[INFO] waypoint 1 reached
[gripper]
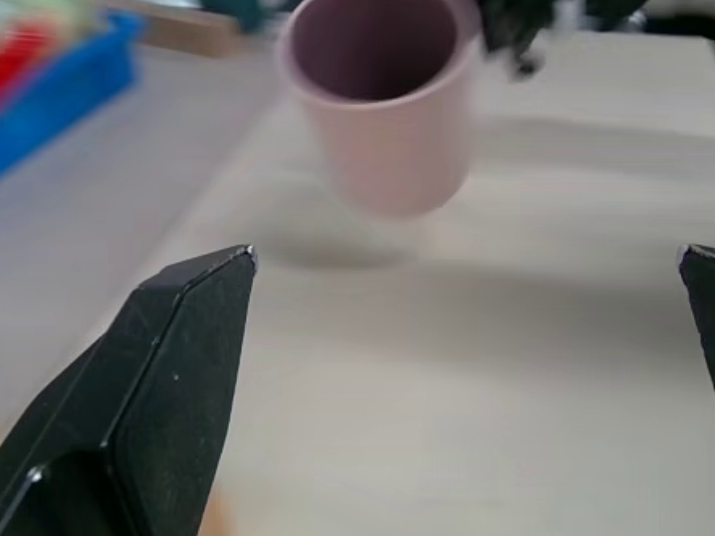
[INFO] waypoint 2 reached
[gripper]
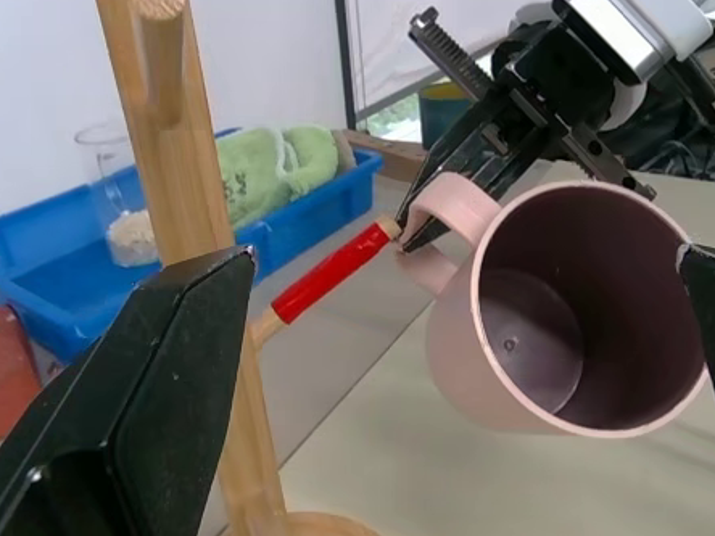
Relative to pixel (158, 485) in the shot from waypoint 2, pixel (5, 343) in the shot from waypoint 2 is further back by 43.4 cm.
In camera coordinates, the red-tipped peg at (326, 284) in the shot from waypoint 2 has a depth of 22.8 cm.
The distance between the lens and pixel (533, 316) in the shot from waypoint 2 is 26.3 cm.
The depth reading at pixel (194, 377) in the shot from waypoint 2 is 7.9 cm.
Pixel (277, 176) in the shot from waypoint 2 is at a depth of 66.3 cm.
